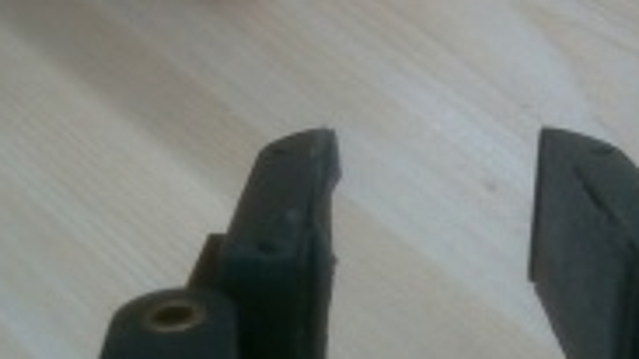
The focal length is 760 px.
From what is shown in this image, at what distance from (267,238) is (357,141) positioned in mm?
119

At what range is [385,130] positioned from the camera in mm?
195

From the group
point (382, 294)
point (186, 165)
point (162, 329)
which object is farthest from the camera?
point (186, 165)

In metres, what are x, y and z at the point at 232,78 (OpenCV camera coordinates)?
(-0.023, -0.028, 0.208)

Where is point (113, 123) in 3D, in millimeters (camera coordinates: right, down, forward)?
(-56, -16, 213)

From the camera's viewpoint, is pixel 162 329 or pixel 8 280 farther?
pixel 8 280

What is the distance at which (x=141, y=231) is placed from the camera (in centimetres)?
20.2

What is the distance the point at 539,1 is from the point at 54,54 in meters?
0.138

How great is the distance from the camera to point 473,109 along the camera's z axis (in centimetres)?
19.1

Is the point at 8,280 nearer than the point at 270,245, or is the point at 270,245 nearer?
the point at 270,245

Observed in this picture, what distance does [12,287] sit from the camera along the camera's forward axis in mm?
206

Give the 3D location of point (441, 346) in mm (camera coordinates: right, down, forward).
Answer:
(29, 39, 177)

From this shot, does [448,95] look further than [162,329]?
Yes

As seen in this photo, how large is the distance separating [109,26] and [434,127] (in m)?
0.100

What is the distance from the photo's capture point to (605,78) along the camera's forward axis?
0.185 metres

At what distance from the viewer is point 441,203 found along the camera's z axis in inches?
7.32

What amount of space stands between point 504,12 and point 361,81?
0.138 feet

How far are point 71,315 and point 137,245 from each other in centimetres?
2.4

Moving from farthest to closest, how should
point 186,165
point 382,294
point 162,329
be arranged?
1. point 186,165
2. point 382,294
3. point 162,329

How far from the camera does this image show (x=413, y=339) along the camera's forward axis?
17.9cm

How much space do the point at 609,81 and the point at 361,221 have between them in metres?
0.071

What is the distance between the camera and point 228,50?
211 millimetres

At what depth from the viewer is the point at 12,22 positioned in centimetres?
23.1
